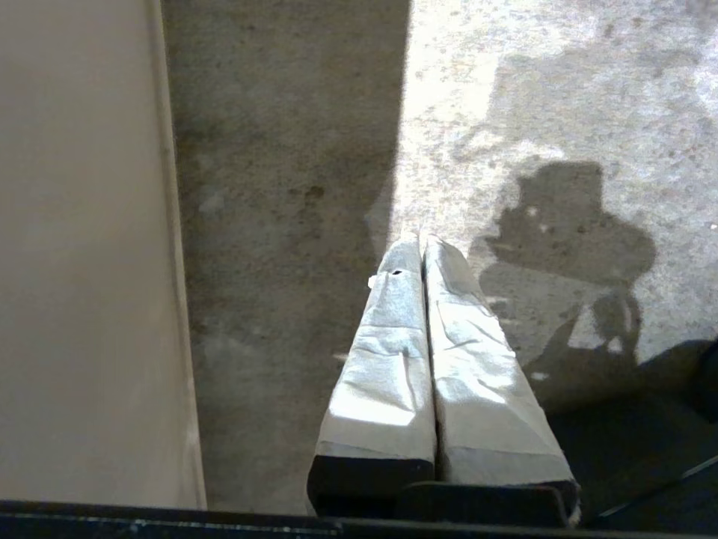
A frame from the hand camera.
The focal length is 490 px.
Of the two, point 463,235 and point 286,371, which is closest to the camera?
point 463,235

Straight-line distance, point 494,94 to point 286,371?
0.332 meters

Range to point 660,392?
0.476 meters

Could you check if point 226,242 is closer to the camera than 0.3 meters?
no

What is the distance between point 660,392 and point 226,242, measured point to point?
0.454 meters

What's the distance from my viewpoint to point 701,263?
0.425 meters

